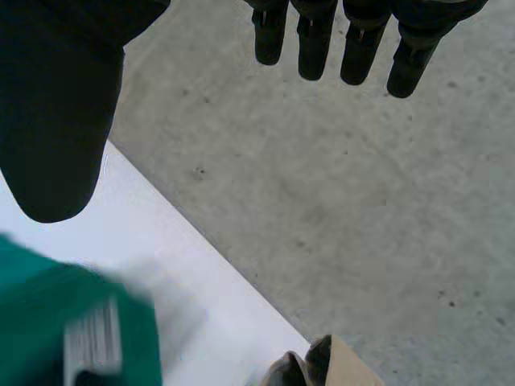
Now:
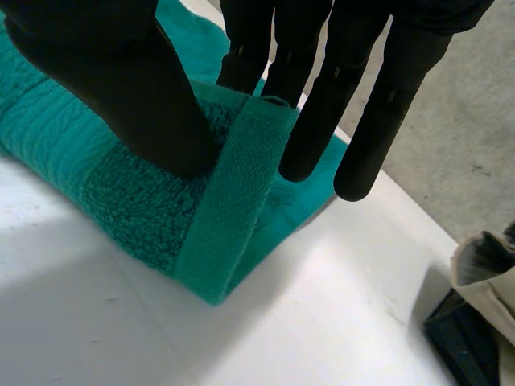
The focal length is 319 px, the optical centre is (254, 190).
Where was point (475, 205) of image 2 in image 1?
[301, 281]
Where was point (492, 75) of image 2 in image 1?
[306, 157]
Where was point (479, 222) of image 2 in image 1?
[306, 297]
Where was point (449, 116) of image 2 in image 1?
[273, 192]
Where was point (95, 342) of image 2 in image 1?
out of view
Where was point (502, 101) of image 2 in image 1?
[315, 181]
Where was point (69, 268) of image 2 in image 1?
out of view
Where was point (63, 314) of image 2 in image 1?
out of view
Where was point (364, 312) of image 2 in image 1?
out of view
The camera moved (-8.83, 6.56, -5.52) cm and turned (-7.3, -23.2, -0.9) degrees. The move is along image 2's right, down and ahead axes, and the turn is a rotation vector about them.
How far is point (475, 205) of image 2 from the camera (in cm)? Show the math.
Match in image 1: (301, 281)
Lens distortion: small
Without the rotation = (301, 281) rotated by (7.3, 23.2, 0.9) degrees = (445, 250)
Shift in y = 250 - 205 = 45 px
Pixels from centre = 250 - 190 = 60 px
Depth = (focal length · move down - pixels from centre · move ahead) / shift = (319 · 6.56 - 60 · (-5.52)) / 45 = (2092.64 - (-331.2)) / 45 = 2423.84 / 45 = 53.9 cm
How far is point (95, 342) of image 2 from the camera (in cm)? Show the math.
Match in image 1: out of view, so can't triangulate
Estimated depth ≈ 10.5 cm
